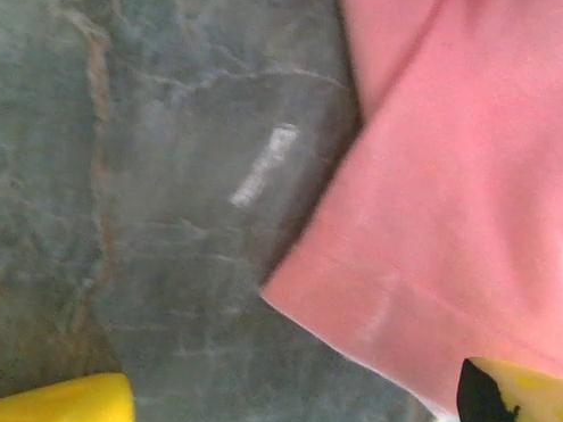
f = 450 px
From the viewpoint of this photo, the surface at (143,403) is 9.4 cm away.
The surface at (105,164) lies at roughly 8.2 cm from the camera.
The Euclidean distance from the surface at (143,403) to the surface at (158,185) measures 4.6 cm.
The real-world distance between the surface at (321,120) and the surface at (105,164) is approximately 4.7 cm.
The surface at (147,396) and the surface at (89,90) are 6.2 cm apart.
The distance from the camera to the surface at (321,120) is 10.1 cm.
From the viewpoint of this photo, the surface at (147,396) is 9.4 cm away.
